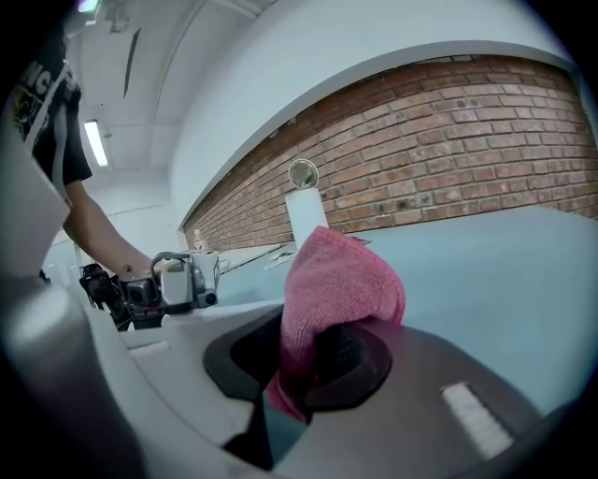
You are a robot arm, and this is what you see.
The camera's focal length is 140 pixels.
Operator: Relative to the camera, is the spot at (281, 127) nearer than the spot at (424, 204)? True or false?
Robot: false
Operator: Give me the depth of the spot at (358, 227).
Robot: approx. 23.7 inches
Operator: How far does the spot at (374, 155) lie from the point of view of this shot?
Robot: approx. 19.5 inches
